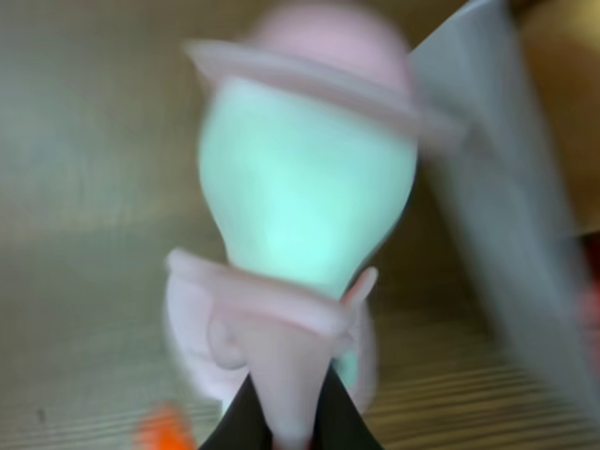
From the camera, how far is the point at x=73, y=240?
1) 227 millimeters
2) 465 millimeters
1

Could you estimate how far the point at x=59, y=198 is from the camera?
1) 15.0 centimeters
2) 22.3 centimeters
2

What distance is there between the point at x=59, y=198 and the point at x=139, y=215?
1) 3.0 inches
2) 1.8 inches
2

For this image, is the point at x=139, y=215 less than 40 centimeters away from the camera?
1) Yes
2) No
1

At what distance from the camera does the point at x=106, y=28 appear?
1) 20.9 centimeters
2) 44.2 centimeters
1

